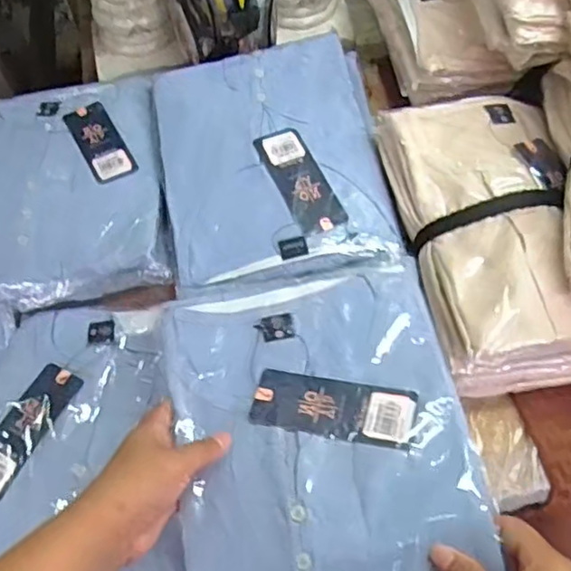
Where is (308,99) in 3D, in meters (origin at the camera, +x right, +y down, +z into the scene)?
(0.023, -0.189, 0.633)

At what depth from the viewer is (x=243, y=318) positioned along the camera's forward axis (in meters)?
0.512

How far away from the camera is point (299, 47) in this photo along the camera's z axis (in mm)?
671

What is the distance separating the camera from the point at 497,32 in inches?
22.02

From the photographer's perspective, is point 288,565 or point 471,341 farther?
point 471,341

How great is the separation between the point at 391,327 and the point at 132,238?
25.6cm

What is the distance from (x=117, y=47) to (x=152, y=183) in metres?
0.244

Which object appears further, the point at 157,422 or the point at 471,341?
the point at 471,341

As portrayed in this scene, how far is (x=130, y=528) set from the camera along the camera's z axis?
0.358 meters

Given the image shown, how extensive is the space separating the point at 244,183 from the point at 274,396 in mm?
224

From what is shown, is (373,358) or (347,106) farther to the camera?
(347,106)

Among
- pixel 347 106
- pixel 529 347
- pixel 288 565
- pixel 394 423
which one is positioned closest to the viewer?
pixel 288 565

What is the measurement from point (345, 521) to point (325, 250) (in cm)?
24.3

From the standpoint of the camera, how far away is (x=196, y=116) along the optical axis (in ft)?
2.082

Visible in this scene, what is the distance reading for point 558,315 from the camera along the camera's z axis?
486mm

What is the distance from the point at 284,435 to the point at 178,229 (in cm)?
23.7

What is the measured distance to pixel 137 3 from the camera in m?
0.710

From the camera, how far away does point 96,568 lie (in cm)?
33.5

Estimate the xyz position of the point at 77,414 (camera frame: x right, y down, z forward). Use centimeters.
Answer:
(-17.6, 11.0, 51.7)

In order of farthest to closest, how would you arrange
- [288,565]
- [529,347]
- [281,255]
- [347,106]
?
[347,106], [281,255], [529,347], [288,565]

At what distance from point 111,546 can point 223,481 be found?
10.3 cm

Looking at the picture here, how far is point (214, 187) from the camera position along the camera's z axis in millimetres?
597

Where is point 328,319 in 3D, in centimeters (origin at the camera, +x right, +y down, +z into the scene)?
(3.4, 2.8, 49.9)
